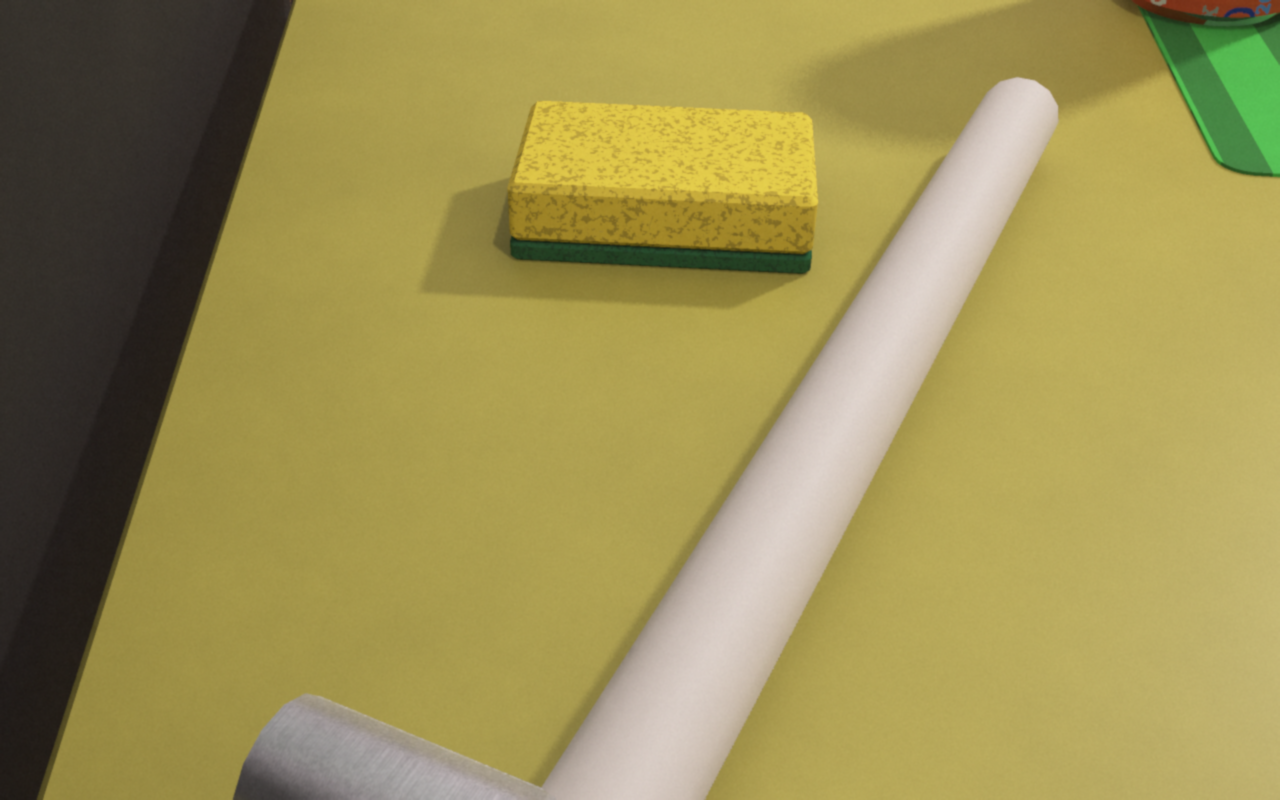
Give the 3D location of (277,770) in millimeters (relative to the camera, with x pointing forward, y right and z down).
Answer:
(224, -59, 60)

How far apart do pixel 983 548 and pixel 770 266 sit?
4.62 inches

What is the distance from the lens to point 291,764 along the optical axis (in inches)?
8.82

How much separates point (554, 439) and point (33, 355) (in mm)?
125

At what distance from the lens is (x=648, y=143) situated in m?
0.401

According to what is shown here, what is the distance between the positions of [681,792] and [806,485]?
0.077 m

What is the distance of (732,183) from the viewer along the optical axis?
38.3 cm

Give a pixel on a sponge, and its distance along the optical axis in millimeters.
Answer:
(664,187), 380 millimeters

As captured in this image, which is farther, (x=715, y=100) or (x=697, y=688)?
(x=715, y=100)

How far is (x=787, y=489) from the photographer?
279 millimetres

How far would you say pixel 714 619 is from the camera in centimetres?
25.1

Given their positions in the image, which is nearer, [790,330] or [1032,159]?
[790,330]

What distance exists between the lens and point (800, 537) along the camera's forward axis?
27.2 cm

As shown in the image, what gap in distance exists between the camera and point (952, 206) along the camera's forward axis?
0.372 meters

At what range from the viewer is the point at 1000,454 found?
0.330m

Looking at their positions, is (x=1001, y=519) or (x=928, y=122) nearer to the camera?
(x=1001, y=519)

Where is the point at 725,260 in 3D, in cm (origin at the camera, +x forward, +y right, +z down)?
(38.9, 2.4, -3.9)

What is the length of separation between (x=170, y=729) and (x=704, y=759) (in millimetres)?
103
